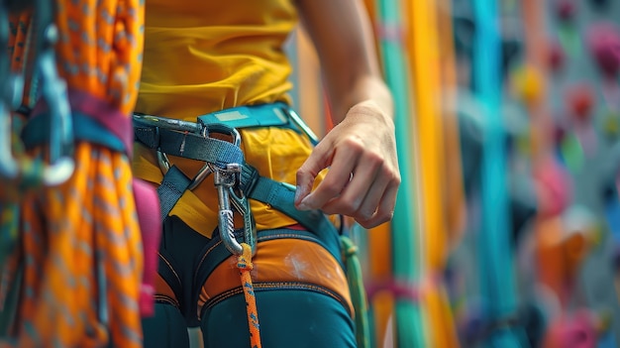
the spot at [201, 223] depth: 1.53m
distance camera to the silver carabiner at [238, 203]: 1.51m
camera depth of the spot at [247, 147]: 1.55m
